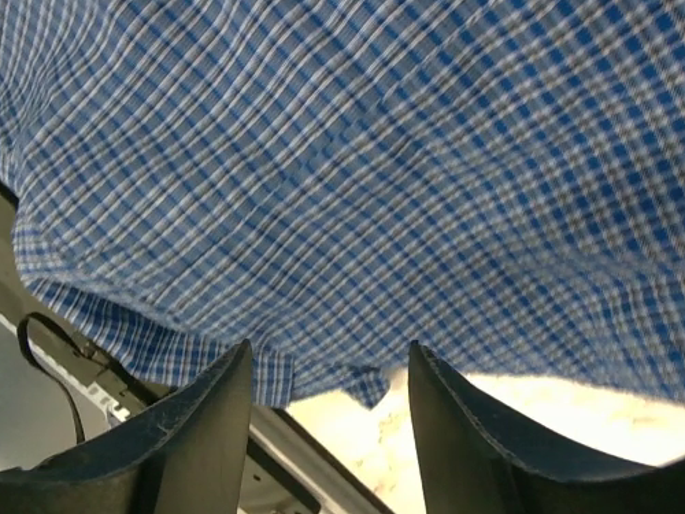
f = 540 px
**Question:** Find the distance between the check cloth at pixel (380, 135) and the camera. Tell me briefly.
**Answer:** Around 17 centimetres.

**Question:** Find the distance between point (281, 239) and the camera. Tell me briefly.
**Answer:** Around 20 centimetres.

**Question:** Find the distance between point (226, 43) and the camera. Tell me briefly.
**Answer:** Around 18 centimetres.

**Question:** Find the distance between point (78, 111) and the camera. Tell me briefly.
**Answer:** Around 20 centimetres.

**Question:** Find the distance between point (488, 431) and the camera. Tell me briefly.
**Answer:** Around 9 centimetres.

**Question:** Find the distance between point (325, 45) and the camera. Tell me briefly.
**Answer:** Around 16 centimetres.

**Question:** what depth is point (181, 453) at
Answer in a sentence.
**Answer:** The depth is 8 centimetres.

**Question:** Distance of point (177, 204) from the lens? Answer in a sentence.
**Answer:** I'd say 19 centimetres.

